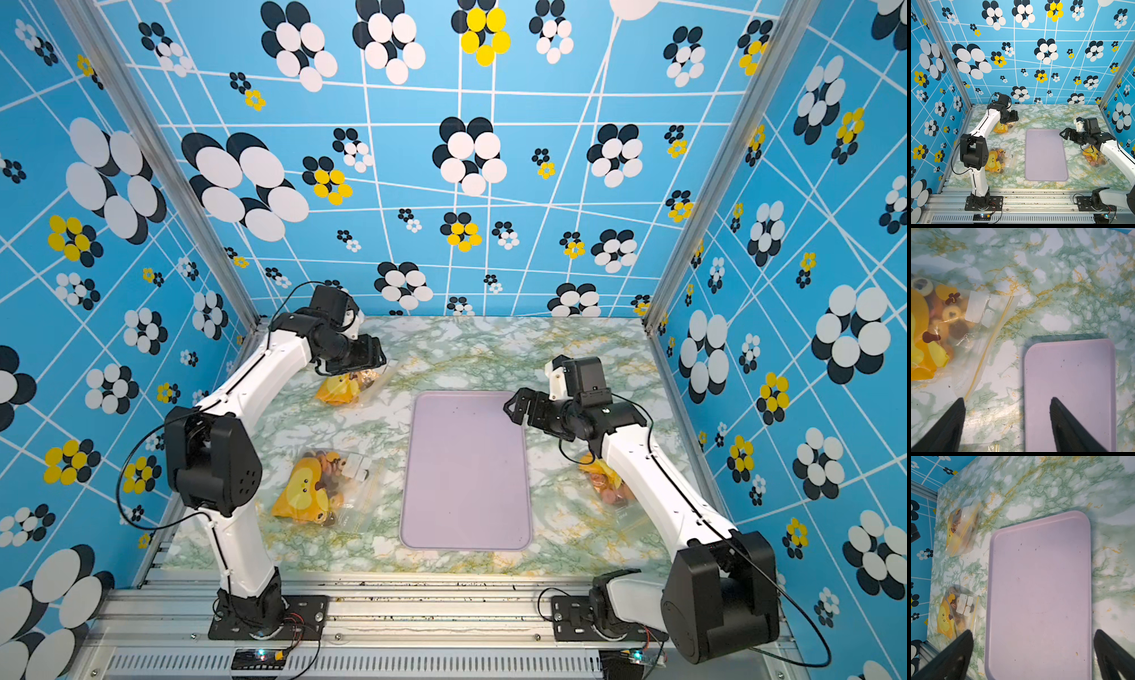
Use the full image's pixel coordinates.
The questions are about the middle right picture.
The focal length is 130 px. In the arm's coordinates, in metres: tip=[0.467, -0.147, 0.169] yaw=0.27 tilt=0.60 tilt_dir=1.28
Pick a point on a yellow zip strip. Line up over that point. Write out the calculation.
Yellow zip strip: at (983, 355)
Spot straight below the gripper: (978, 364)
Offset right in the image ~ 0.011 m
Offset up in the image ~ 0.015 m
Image right, in the arm's axes = (cos(yaw), sin(yaw)) = (cos(0.27), sin(0.27)) = (0.964, 0.267)
Image up, in the arm's axes = (-sin(yaw), cos(yaw)) = (-0.267, 0.964)
Move = offset right * image right + offset up * image up = 0.011 * (0.964, 0.267) + 0.015 * (-0.267, 0.964) = (0.007, 0.017) m
Target = tip + move = (0.467, -0.147) + (0.007, 0.017) = (0.474, -0.130) m
Length of the move = sqrt(0.007**2 + 0.017**2) = 0.018 m
Already lined up (within 0.02 m)? 0.018 < 0.02, so yes
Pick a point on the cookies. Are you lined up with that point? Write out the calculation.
Cookies: at (954, 313)
Spot straight below the gripper: (978, 364)
Offset right in the image ~ -0.041 m
Offset up in the image ~ 0.083 m
Image right, in the arm's axes = (cos(yaw), sin(yaw)) = (cos(0.27), sin(0.27)) = (0.964, 0.267)
Image up, in the arm's axes = (-sin(yaw), cos(yaw)) = (-0.267, 0.964)
Move = offset right * image right + offset up * image up = -0.041 * (0.964, 0.267) + 0.083 * (-0.267, 0.964) = (-0.062, 0.069) m
Target = tip + move = (0.467, -0.147) + (-0.062, 0.069) = (0.405, -0.078) m
Length of the move = sqrt((-0.062)**2 + 0.069**2) = 0.093 m
Lined up (within 0.02 m)? 0.093 >= 0.02, so no
